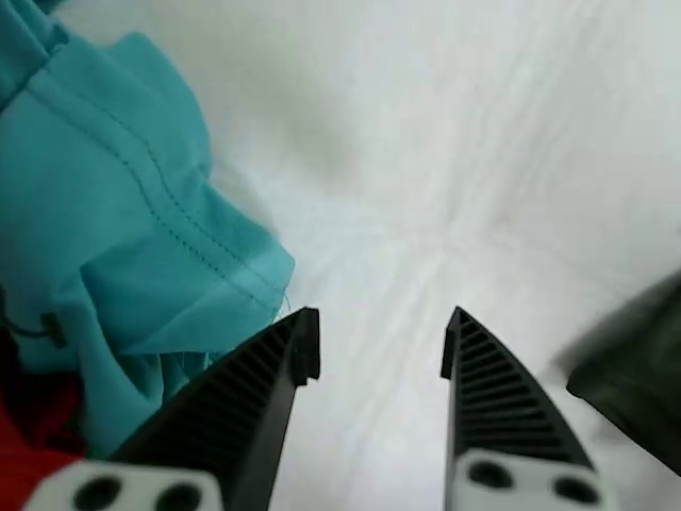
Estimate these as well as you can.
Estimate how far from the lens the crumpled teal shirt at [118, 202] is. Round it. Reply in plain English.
12 cm from the camera.
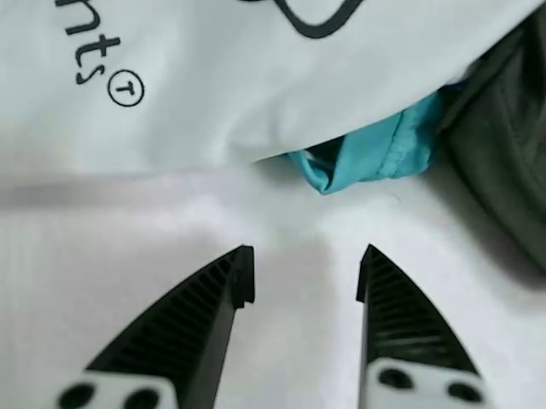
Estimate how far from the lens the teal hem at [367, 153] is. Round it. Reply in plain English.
14 cm from the camera.
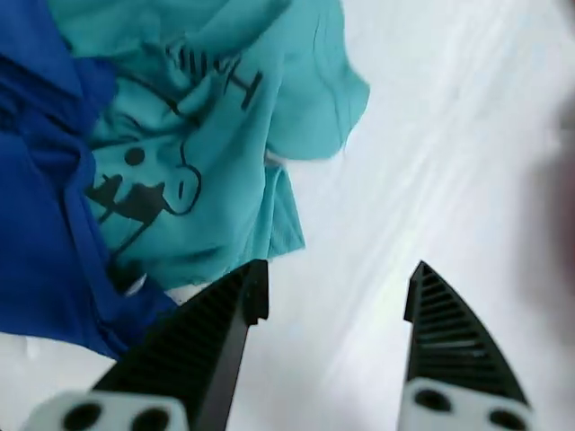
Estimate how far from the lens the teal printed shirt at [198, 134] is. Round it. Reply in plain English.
19 cm from the camera.
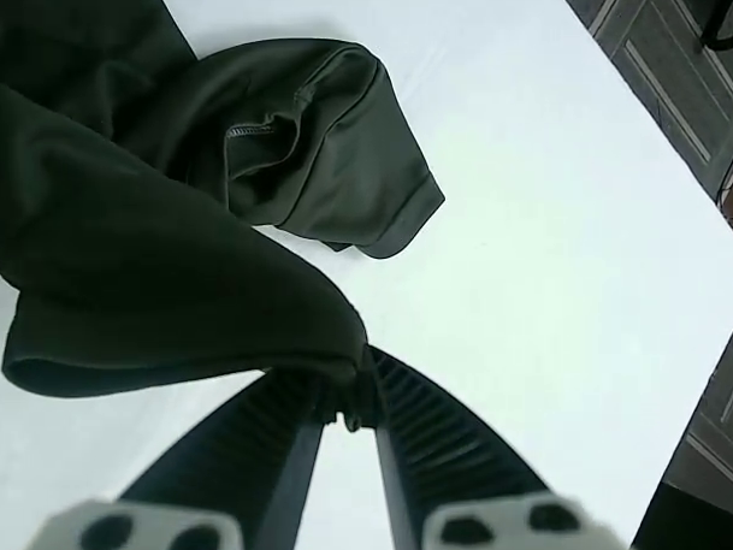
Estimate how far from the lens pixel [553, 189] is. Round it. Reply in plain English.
37 cm from the camera.
